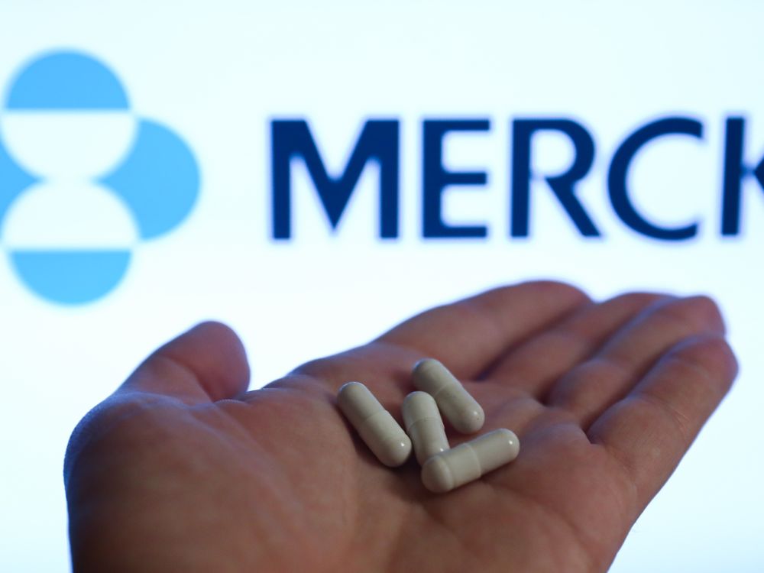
Q: whats closer to the camera pixel <192, 375> or pixel <163, 489>
Return JSON.
A: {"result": "pixel <163, 489>"}
Q: In this picture, how far from the camera is the white capsule @ <470, 461> in centimetres? Return JSON.
A: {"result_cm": 22.0}
Q: Tell me how far into the scene pixel <383, 474> sits, measured from the camera. I need it in centimetres. Return JSON.
A: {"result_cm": 22.5}
Q: depth of pixel <527, 464>
I need it in centimetres. Return JSON.
A: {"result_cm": 22.2}
